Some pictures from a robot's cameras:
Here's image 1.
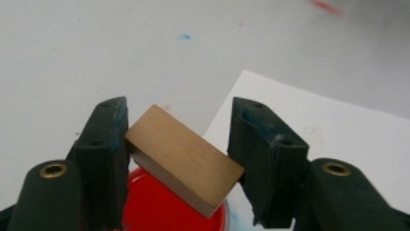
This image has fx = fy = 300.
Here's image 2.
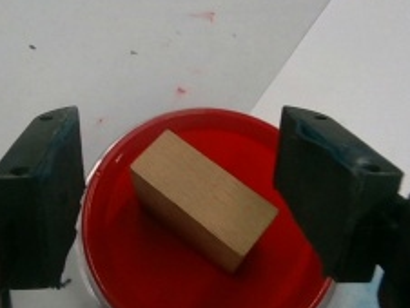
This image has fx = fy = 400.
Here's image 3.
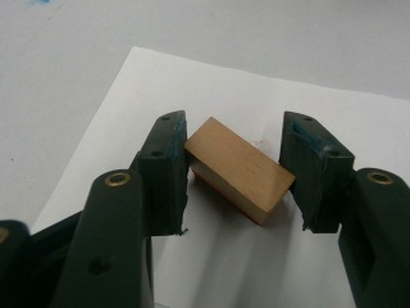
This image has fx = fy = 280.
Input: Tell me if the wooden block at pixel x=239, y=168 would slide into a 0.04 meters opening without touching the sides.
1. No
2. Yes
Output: 2.
